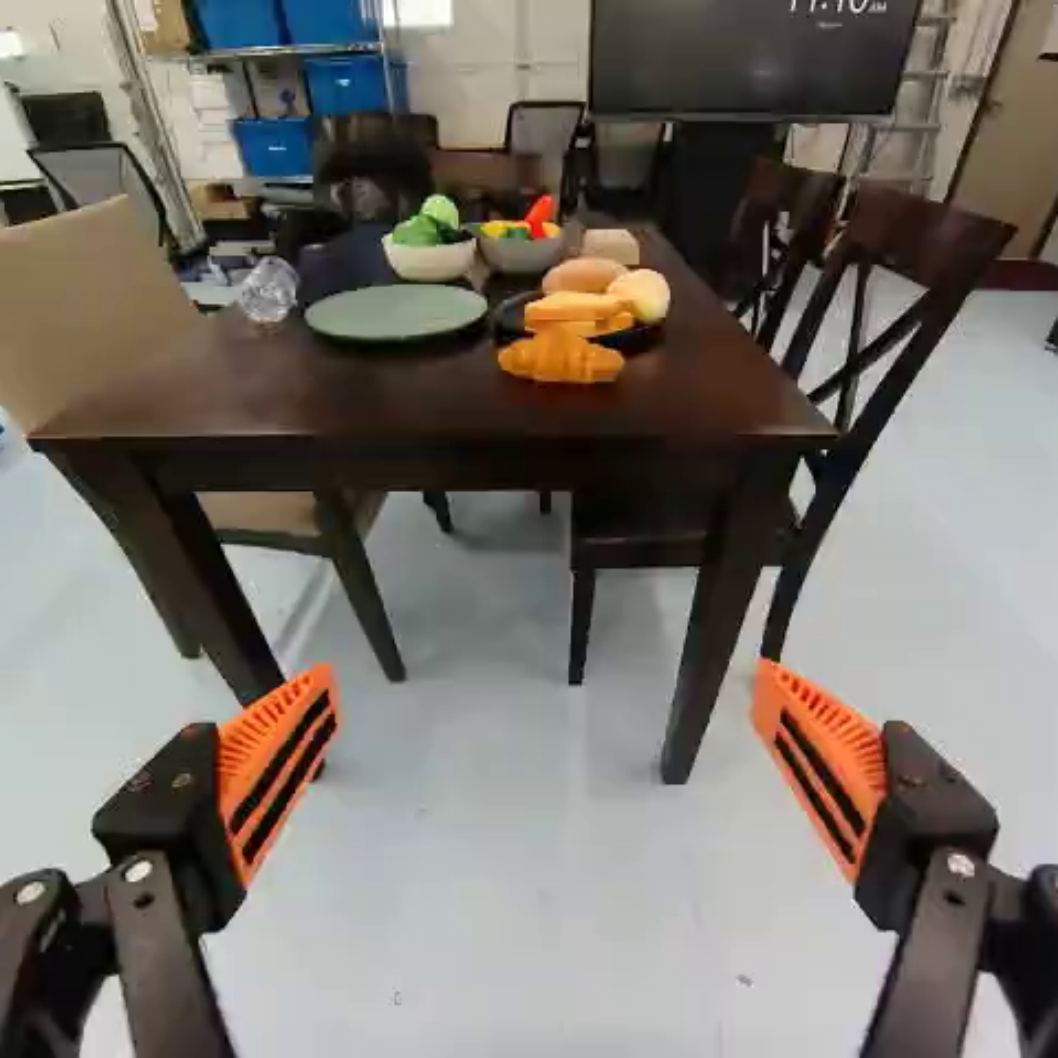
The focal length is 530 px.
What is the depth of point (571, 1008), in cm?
71.5
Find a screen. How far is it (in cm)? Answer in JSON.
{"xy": [752, 60], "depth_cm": 286.7}
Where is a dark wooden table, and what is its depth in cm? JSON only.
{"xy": [413, 408], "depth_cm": 53.2}
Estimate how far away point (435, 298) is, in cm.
79.1
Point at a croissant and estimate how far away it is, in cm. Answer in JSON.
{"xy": [563, 360], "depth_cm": 56.5}
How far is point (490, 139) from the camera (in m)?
3.468
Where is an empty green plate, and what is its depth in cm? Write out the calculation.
Pixel: (395, 314)
Opposite edges: (305, 315), (486, 315)
Size in pixels = 486 − 305 = 181 px
Actual size ≈ 24.7 cm
Depth = focal length × actual size ÷ size in pixels = 530 × 24.7 ÷ 181 = 72.3 cm
